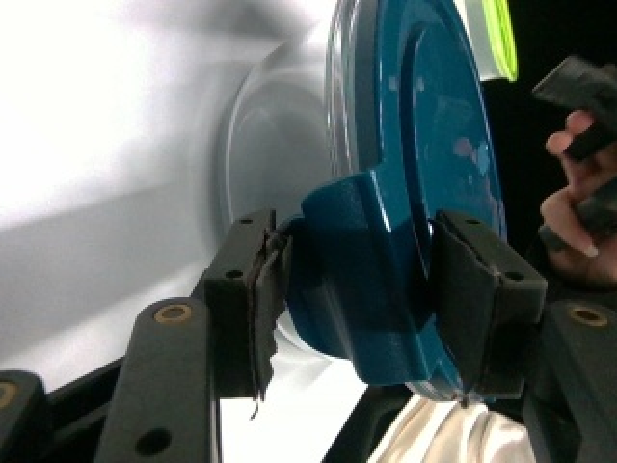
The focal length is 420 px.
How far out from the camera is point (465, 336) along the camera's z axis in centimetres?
7.5

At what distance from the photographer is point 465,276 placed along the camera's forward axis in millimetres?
75

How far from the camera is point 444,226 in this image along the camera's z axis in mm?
86

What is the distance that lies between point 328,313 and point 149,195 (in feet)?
0.203

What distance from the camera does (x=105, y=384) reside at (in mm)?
65

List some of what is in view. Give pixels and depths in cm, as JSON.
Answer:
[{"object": "lid", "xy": [367, 290], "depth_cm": 8.2}]

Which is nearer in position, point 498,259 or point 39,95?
point 498,259

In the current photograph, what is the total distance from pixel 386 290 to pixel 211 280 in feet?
0.110

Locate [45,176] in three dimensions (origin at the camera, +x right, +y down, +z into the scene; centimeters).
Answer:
(-6.0, -1.3, 9.7)

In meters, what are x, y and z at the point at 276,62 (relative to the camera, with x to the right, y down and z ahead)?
(-0.012, -0.066, 0.165)

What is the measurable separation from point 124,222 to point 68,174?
18mm

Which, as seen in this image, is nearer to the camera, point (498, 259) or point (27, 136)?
point (498, 259)

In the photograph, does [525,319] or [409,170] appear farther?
[409,170]

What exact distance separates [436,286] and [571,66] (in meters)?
0.211

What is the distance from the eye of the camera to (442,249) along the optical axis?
0.282 feet

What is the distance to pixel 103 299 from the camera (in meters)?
0.104

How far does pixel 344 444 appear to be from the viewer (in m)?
0.272

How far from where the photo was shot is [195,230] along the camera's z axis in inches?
5.13
